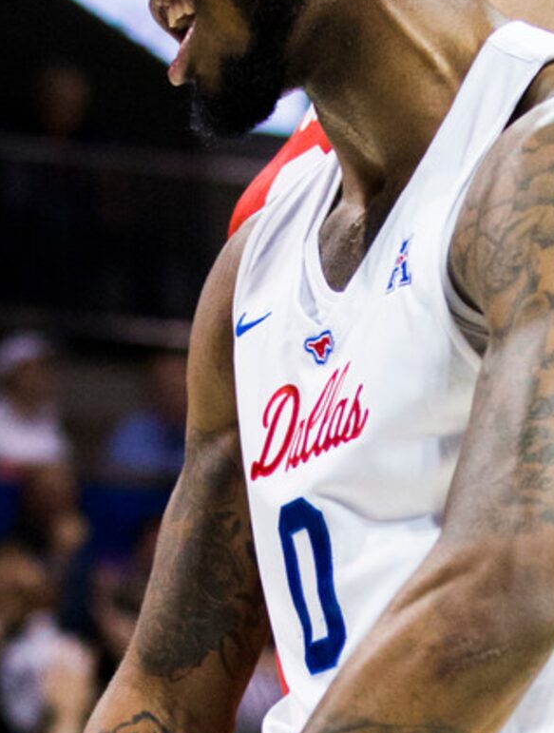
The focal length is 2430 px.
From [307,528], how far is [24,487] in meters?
6.52

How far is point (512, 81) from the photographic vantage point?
2077 millimetres

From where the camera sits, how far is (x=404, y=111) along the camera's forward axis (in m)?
2.15

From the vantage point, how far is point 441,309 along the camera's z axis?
201 cm

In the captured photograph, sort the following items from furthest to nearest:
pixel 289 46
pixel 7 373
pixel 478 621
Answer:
pixel 7 373 → pixel 289 46 → pixel 478 621

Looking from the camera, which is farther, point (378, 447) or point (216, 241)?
point (216, 241)

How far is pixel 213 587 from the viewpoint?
245 centimetres

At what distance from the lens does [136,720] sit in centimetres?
243

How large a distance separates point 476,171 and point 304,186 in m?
0.38

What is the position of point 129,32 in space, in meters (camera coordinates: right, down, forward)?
(-0.76, -1.73, 12.70)

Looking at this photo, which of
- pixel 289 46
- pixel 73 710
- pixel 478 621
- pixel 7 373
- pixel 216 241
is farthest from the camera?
pixel 216 241

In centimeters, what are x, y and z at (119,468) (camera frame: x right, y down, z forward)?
(-62, 40, 963)

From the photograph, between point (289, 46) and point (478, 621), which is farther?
point (289, 46)

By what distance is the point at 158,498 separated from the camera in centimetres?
922

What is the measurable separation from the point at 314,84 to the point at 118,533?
702 centimetres

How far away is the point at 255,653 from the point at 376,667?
648 mm

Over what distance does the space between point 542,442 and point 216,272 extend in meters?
0.70

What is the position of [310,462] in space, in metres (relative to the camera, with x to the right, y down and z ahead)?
(0.03, 0.08, 2.12)

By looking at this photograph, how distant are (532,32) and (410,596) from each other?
0.57m

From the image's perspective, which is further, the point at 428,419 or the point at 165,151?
the point at 165,151

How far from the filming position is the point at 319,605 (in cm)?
213

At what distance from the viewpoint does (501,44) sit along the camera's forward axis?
83.1 inches

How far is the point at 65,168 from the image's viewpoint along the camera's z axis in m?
11.0
